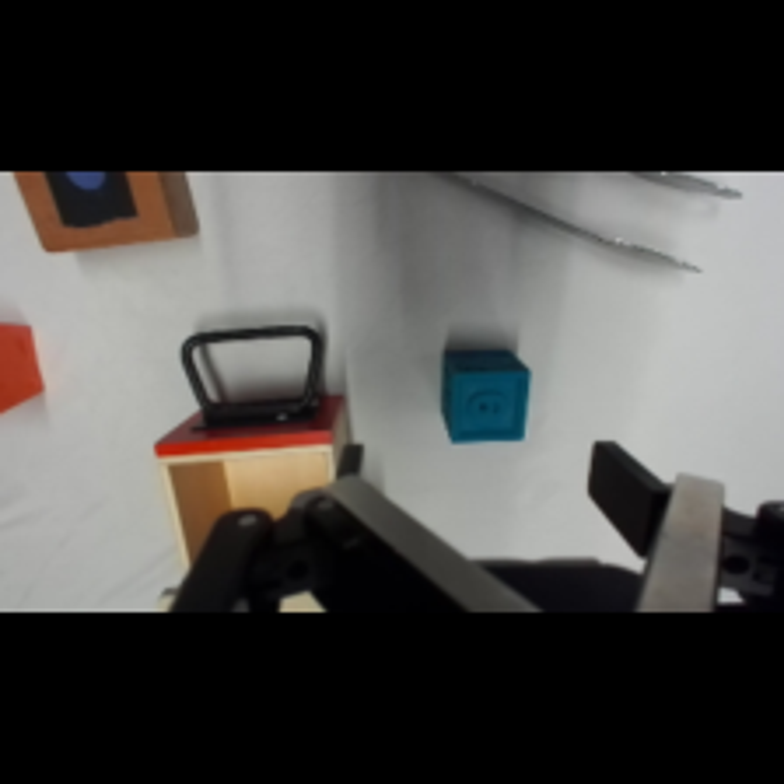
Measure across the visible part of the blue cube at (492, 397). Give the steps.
Actual span: about 5.7 cm
Edges: (446, 397), (526, 397)
Span in the image = 526 - 446 = 80 px
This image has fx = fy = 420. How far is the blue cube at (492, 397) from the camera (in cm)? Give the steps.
Depth = focal length * actual span / span in the image = 420 * 5.7 / 80 = 29.9 cm
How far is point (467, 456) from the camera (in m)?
0.37
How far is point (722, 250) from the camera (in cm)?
31.4
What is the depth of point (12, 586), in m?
0.41
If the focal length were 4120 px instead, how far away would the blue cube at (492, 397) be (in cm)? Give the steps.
Depth = focal length * actual span / span in the image = 4120 * 5.7 / 80 = 293.6 cm
